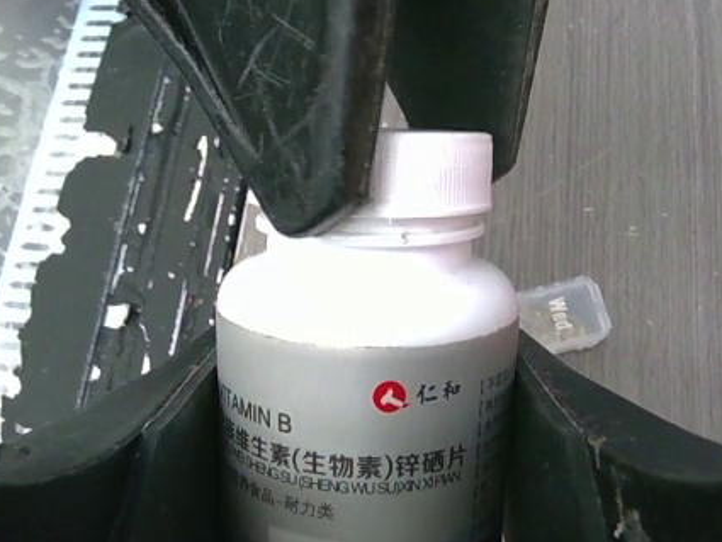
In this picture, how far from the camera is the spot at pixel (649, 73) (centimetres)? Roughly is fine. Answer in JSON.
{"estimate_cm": 33}
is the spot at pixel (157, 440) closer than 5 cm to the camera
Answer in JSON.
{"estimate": false}
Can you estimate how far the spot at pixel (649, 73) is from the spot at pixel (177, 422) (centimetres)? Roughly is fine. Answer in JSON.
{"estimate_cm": 32}
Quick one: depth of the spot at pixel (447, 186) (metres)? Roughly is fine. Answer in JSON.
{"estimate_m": 0.09}
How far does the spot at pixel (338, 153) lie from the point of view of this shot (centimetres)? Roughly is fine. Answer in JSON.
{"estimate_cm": 8}
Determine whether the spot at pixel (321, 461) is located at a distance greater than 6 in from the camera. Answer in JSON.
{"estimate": false}
